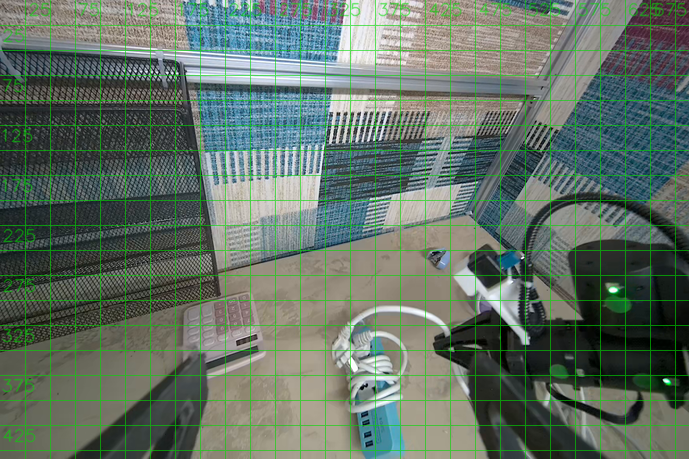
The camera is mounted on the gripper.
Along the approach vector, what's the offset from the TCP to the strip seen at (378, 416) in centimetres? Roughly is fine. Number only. 14
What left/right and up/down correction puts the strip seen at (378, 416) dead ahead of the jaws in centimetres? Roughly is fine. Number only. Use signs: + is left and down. -5, 30
